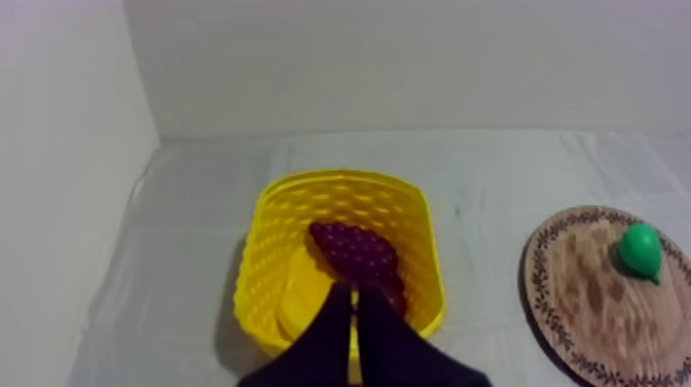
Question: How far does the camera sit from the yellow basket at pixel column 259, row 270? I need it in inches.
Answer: The camera is 16.0 inches from the yellow basket at pixel column 259, row 270.

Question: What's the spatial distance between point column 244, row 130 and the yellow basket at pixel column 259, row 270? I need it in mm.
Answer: About 358 millimetres apart.

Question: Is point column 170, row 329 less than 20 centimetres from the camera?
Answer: no

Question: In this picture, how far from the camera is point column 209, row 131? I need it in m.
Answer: Approximately 0.693 metres.

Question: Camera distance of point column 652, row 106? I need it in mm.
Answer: It's 633 millimetres away.

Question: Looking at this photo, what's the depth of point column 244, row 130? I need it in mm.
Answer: The depth is 692 millimetres.

